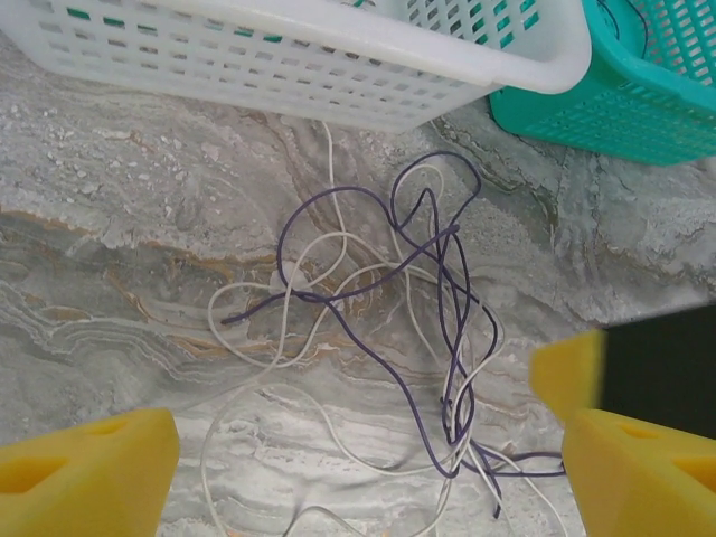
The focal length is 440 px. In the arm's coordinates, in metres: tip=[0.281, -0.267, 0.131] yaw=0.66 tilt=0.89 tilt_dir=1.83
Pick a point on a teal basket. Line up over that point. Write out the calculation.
Teal basket: pixel (642, 106)
Where the gripper would land: (254, 431)
Error right in the picture ≈ 0.192 m
Error up in the picture ≈ 0.179 m
Picture right, in the arm's axes = (cos(yaw), sin(yaw)) = (cos(0.66), sin(0.66)) = (0.790, 0.613)
Picture up, in the arm's axes = (-sin(yaw), cos(yaw)) = (-0.613, 0.790)
Move = error right × picture right + error up × picture up = 0.192 × (0.790, 0.613) + 0.179 × (-0.613, 0.790) = (0.042, 0.259) m
New position = tip + move = (0.281, -0.267) + (0.042, 0.259) = (0.323, -0.008) m
Length of the move = √(0.042² + 0.259²) = 0.262 m
Lined up to begin with (within 0.02 m)? 0.262 ≥ 0.02, so no
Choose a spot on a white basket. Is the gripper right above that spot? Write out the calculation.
White basket: pixel (103, 39)
Where the gripper would land: (254, 431)
Error right in the picture ≈ -0.080 m
Error up in the picture ≈ 0.137 m
Picture right, in the arm's axes = (cos(yaw), sin(yaw)) = (cos(0.66), sin(0.66)) = (0.790, 0.613)
Picture up, in the arm's axes = (-sin(yaw), cos(yaw)) = (-0.613, 0.790)
Move = error right × picture right + error up × picture up = -0.080 × (0.790, 0.613) + 0.137 × (-0.613, 0.790) = (-0.147, 0.059) m
New position = tip + move = (0.281, -0.267) + (-0.147, 0.059) = (0.134, -0.208) m
Length of the move = √((-0.147)² + 0.059²) = 0.158 m
Lined up (within 0.02 m)? 0.158 ≥ 0.02, so no
